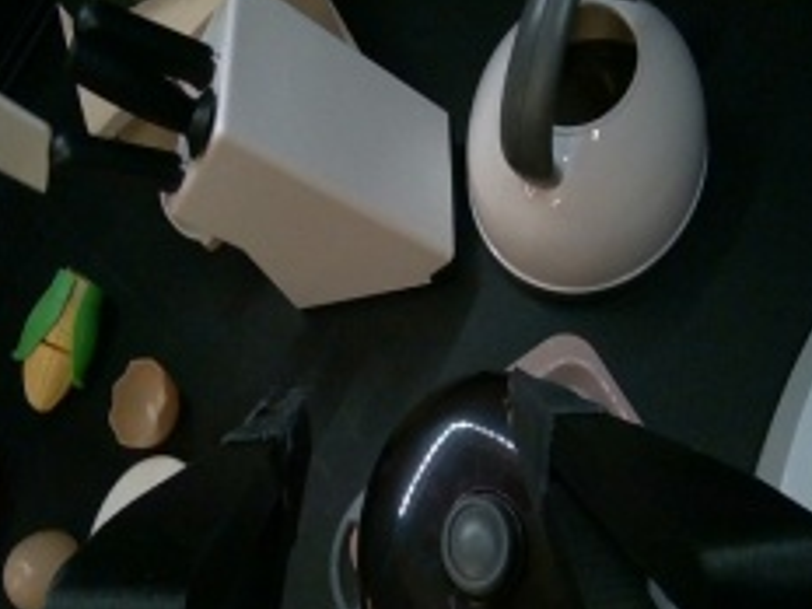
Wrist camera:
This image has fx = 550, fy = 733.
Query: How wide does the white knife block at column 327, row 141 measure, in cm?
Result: 12.6 centimeters
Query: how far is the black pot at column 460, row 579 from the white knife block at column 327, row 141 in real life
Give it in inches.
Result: I'd say 6.1 inches.
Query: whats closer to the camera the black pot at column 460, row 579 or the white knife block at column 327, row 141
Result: The black pot is closest.
